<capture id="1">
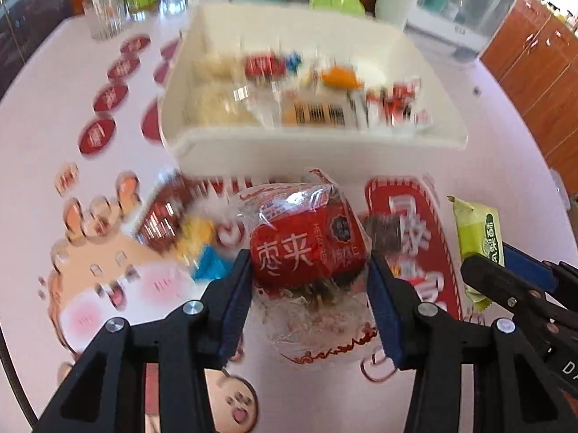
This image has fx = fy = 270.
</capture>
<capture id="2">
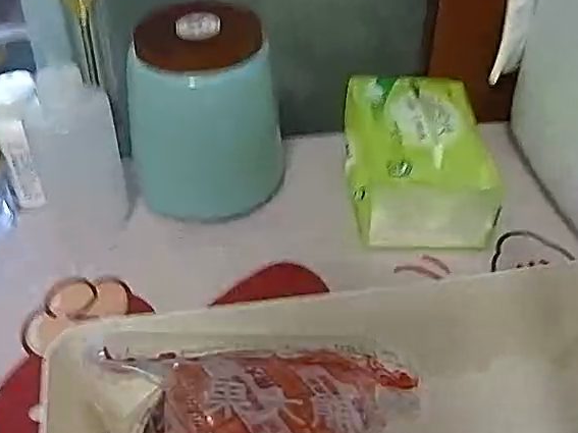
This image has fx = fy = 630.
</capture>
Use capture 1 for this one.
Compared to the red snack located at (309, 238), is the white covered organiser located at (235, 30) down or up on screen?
up
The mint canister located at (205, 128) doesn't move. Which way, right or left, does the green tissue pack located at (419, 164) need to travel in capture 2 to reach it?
left
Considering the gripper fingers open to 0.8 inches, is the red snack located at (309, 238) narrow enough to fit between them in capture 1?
no
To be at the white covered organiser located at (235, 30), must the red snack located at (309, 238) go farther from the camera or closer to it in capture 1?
farther
